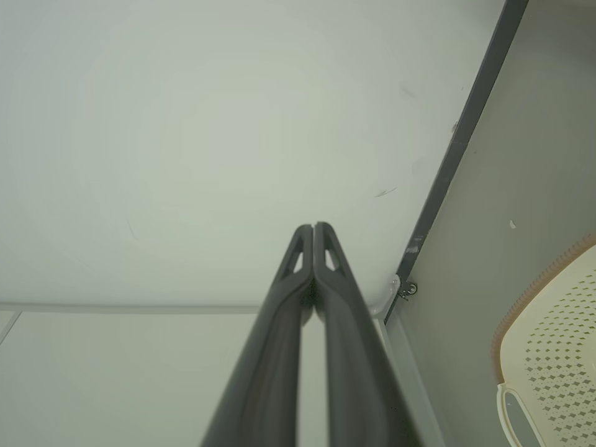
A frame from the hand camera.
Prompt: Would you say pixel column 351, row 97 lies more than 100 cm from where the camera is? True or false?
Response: false

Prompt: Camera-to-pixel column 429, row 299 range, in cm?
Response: 88.8

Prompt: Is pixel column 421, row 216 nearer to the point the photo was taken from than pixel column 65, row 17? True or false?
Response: false

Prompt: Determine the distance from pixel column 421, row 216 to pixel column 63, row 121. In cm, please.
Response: 88.8

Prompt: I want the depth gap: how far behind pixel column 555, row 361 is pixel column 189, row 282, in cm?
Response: 53.2

